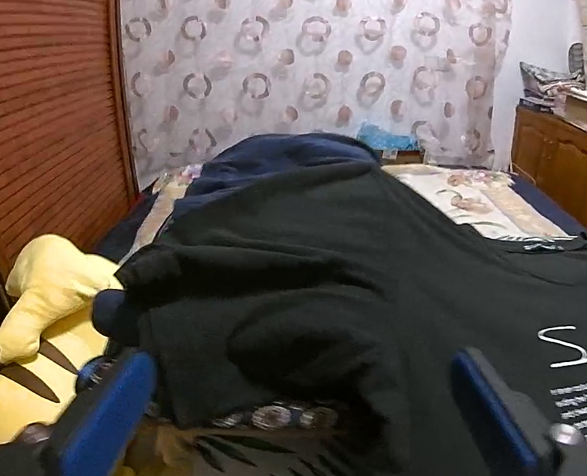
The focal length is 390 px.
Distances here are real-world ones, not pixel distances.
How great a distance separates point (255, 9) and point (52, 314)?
5.982ft

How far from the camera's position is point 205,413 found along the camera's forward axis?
6.49 inches

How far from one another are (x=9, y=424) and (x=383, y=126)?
2.068 meters

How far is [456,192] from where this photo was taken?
47.39 inches

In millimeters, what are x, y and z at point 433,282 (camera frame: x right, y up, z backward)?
(96, -30, -255)

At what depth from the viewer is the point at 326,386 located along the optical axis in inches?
6.97

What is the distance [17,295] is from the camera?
0.411m

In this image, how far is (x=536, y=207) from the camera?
3.670ft

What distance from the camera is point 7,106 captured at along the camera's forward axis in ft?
1.757

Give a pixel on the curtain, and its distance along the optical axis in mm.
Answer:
(309, 40), 1811 mm

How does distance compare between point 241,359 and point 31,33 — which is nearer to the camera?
point 241,359

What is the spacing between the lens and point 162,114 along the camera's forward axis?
1.942 m

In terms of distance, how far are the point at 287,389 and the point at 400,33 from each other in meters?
2.062

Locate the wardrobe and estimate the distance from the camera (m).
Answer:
(13, 46), 0.519 m

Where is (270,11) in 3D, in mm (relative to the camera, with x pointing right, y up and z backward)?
(-121, 1144, -1726)

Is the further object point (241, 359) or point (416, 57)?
point (416, 57)

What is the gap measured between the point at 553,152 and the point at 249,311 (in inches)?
83.61

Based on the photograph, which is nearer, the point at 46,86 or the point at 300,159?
the point at 300,159

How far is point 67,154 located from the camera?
767mm
